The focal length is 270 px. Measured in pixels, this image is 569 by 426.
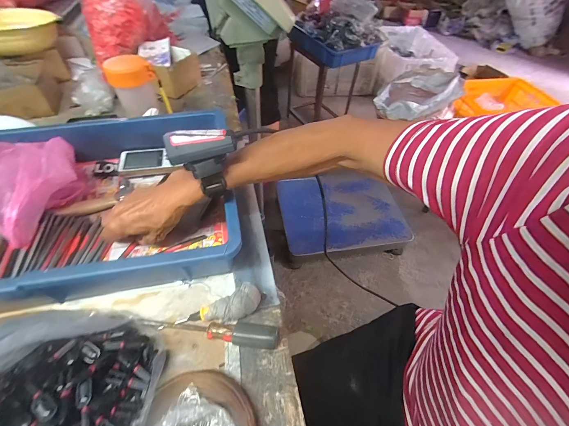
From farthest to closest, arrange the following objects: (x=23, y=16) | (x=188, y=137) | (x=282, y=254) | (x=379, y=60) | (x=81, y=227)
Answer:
(x=379, y=60)
(x=282, y=254)
(x=23, y=16)
(x=81, y=227)
(x=188, y=137)

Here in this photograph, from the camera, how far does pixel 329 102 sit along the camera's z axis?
1.995 m

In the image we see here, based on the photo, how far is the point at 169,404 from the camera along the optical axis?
0.258 m

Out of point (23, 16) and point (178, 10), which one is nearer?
point (23, 16)

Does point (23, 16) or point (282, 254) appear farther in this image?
point (282, 254)

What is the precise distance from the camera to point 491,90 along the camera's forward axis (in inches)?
61.36

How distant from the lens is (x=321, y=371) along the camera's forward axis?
0.388m

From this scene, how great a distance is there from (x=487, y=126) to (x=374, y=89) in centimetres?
196.7

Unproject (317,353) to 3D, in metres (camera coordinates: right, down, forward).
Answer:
(0.049, 0.214, 0.402)

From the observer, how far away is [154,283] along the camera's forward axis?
34.2 centimetres

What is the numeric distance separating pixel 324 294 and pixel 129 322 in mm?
797

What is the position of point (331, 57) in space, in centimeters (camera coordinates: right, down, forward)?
(19.7, -65.9, 112.5)

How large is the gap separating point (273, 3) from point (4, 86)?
0.547 m

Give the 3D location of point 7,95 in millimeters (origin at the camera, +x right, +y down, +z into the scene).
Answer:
(-543, -230, 520)

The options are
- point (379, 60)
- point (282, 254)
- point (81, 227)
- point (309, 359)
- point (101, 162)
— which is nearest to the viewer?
point (81, 227)

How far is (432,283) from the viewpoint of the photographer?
40.60 inches

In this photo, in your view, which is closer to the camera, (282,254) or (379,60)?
(282,254)

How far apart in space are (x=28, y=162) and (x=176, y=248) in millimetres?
192

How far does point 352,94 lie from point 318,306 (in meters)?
1.581

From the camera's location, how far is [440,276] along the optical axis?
3.427 feet

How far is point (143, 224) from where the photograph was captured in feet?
1.001

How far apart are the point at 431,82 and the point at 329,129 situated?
126.7 centimetres

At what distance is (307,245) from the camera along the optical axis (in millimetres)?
997
